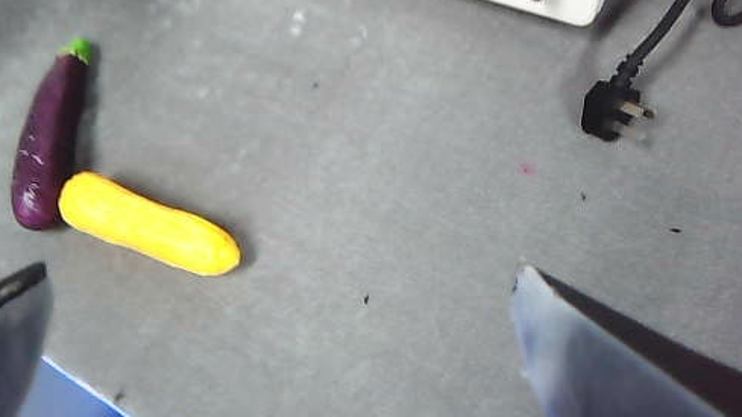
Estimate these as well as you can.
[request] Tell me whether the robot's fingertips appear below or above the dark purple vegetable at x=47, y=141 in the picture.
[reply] Below.
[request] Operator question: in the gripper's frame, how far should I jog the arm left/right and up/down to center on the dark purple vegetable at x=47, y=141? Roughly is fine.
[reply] Left by 17 cm; down by 10 cm.
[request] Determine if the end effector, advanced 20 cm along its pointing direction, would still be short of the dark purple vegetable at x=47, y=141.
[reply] Yes.
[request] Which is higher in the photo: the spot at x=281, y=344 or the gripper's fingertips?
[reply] The gripper's fingertips.
